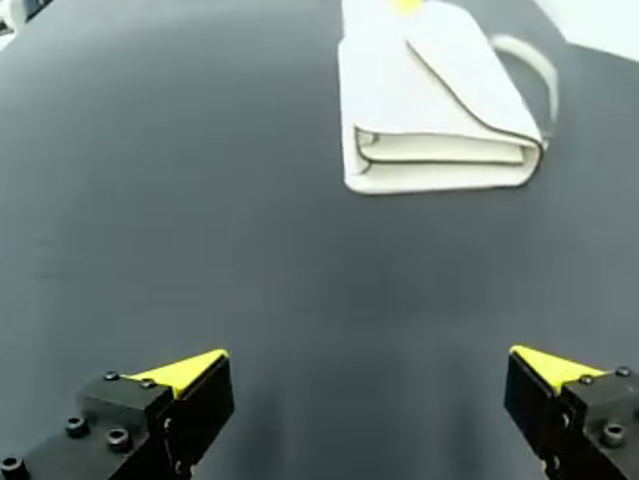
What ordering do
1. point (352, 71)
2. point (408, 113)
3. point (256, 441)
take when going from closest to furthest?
1. point (256, 441)
2. point (408, 113)
3. point (352, 71)

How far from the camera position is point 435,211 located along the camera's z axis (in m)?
0.248

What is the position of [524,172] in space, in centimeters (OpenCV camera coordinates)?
(14.7, -4.7, 24.6)

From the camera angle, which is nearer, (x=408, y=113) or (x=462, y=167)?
(x=408, y=113)

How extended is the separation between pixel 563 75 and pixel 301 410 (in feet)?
1.398

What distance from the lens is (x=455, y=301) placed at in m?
0.214

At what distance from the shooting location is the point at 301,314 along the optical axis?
214 mm

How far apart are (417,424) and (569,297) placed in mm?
128

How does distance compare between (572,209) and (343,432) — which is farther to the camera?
(572,209)

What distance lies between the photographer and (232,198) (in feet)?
0.853

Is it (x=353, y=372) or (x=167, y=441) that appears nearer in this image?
(x=167, y=441)

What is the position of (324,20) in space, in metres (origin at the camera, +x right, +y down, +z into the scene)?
(0.000, -0.256, 0.401)

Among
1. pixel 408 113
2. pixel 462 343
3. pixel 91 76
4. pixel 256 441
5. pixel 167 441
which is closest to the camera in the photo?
pixel 167 441

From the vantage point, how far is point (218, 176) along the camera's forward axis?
27.1cm

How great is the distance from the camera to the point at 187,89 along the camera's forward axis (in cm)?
33.4

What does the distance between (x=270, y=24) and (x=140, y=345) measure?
0.372m

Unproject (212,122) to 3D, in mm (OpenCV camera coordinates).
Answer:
(-92, -97, 305)

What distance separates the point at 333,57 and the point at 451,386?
1.033 ft

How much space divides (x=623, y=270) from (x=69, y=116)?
51.9 centimetres

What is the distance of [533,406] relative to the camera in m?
0.086

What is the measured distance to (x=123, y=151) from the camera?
29.2 centimetres

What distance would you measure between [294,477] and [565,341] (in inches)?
6.81

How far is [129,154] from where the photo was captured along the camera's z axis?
0.289m
